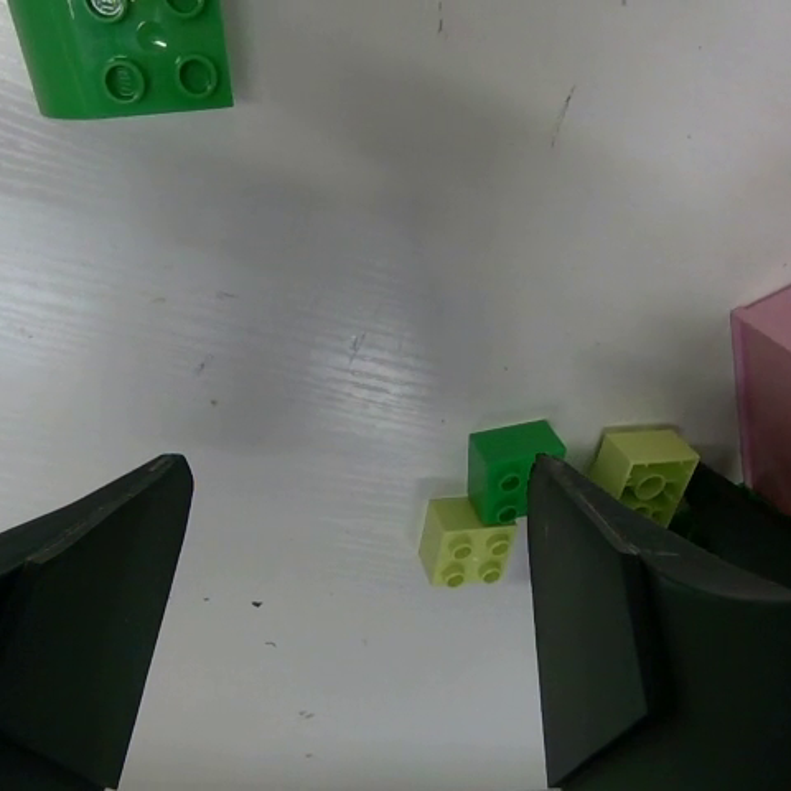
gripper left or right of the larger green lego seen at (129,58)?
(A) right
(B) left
A
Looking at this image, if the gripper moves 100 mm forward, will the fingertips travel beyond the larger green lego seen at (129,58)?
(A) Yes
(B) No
A
